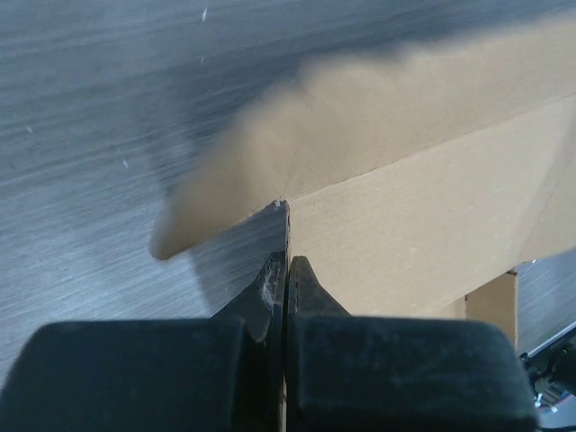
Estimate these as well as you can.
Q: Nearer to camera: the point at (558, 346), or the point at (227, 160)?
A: point at (227, 160)
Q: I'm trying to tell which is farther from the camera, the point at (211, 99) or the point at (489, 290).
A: point at (489, 290)
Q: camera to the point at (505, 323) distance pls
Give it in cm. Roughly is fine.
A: 37
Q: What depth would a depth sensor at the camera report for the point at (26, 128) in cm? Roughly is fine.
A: 21
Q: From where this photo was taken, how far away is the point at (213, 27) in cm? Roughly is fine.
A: 24
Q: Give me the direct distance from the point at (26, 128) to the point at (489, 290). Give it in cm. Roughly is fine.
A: 42
